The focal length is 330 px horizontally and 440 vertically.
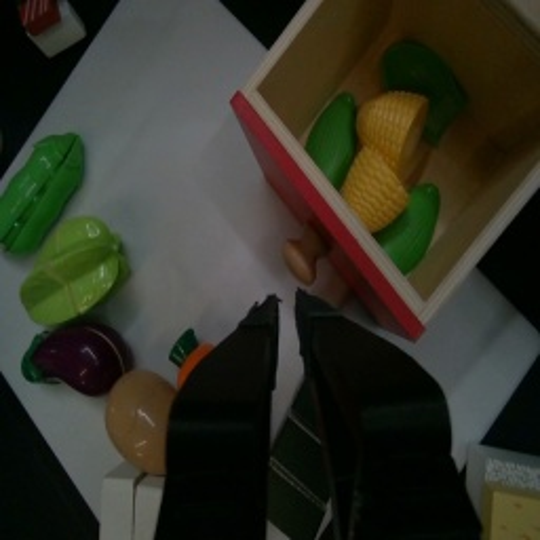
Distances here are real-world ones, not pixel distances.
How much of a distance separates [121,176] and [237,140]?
0.296ft

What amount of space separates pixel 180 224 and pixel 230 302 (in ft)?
0.187

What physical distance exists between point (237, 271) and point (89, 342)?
10.0cm

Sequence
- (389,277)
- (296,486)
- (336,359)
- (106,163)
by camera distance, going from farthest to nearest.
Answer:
(106,163) > (296,486) > (389,277) > (336,359)

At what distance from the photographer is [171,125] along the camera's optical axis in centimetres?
24.7

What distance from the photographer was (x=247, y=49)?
24.6 cm

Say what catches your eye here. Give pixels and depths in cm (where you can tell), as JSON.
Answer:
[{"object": "white mat", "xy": [182, 169], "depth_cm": 24.2}, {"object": "red drawer", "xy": [264, 152]}]

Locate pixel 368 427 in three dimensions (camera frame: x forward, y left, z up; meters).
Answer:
(0.071, -0.021, -0.025)

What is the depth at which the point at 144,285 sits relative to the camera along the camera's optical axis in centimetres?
23.6

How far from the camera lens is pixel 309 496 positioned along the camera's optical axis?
19.8cm

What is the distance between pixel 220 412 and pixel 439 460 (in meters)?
0.048

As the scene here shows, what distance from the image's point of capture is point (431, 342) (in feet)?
0.684

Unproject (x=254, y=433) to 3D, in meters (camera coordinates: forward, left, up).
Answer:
(0.070, 0.004, -0.026)

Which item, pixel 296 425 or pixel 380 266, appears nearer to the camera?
pixel 380 266

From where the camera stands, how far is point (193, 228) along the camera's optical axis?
23.6cm

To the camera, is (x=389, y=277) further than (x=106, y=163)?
No

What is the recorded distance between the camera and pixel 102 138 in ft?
0.831

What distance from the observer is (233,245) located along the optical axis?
0.757ft
